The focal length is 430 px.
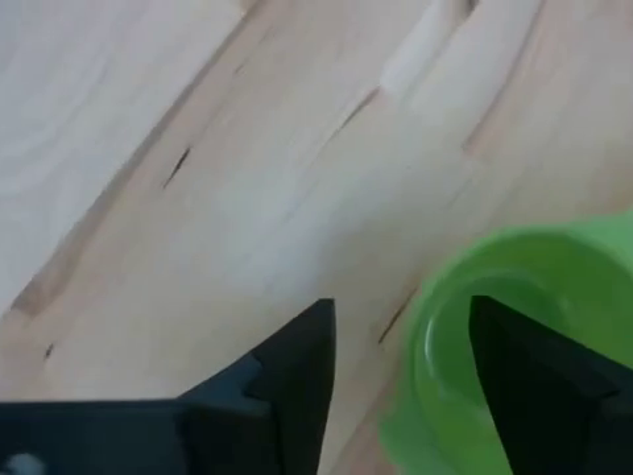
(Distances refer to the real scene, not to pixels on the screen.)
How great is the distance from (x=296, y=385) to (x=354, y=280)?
6.2 centimetres

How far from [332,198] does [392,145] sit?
2.4cm

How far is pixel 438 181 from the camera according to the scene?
12.7cm

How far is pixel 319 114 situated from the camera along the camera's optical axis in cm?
13.1

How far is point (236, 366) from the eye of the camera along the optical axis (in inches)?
2.78

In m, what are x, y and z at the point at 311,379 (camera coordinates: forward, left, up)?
(0.077, 0.001, -0.025)

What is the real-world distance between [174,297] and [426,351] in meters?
0.075

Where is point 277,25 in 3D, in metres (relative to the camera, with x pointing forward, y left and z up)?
(0.133, 0.012, 0.065)

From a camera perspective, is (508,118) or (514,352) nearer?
(514,352)

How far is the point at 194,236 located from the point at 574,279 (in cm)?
11.0

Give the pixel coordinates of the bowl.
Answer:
(557, 323)

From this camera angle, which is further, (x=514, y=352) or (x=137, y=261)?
(x=137, y=261)

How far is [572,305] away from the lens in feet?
0.376

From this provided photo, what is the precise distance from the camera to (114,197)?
13.2 centimetres

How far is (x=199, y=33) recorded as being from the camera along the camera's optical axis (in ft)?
0.438

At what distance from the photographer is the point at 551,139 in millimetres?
125

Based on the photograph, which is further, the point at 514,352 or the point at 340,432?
the point at 340,432

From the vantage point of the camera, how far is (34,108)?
135 mm
